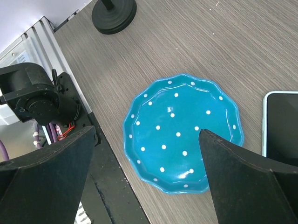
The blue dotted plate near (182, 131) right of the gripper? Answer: Yes
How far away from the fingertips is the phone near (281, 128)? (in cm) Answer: I'd put it at 22.9 cm.
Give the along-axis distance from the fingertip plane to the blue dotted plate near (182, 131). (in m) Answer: 0.092 m.
